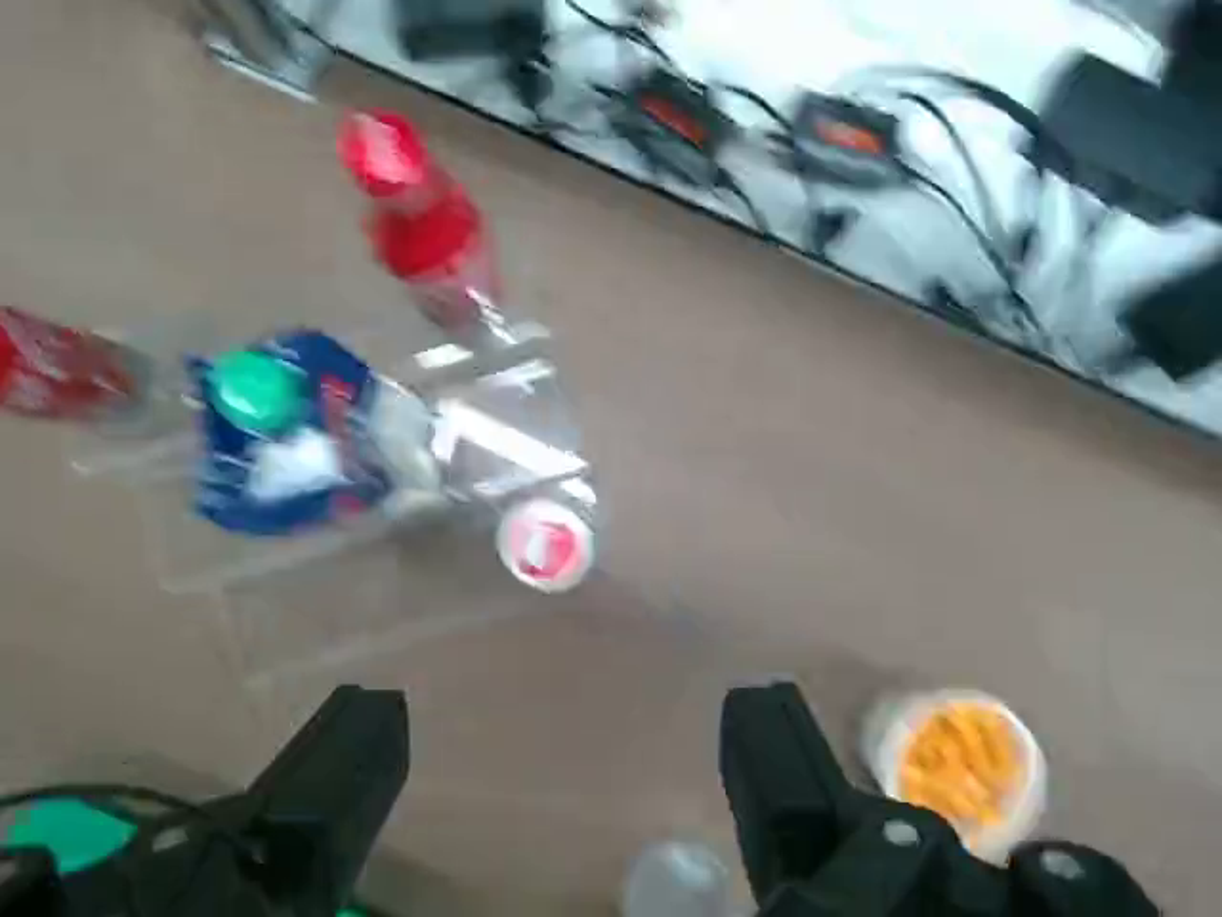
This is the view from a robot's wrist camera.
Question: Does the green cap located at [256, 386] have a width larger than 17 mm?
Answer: yes

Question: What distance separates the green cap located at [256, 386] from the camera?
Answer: around 0.297 m

